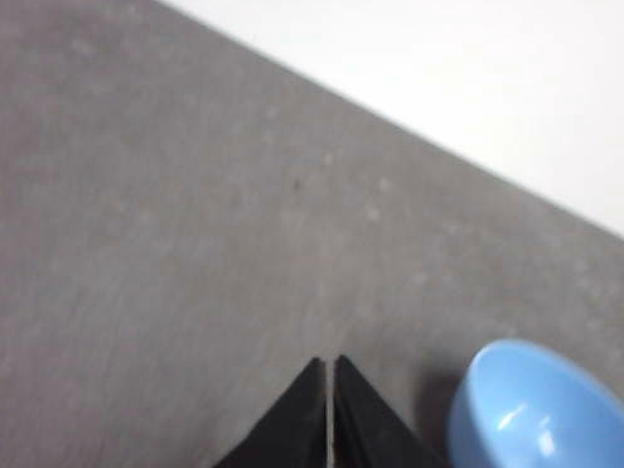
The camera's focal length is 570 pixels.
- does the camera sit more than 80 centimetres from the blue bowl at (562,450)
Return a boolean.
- False
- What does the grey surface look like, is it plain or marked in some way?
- It is a mottled grey with faint lighter blotches and a few small specks.
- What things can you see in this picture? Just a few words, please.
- A blue bowl, a grey surface, a white area and dark gripper fingers.
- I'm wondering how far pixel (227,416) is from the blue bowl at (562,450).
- 20.6 centimetres.
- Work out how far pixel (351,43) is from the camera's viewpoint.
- 68.8 centimetres.
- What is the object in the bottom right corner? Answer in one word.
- Bowl
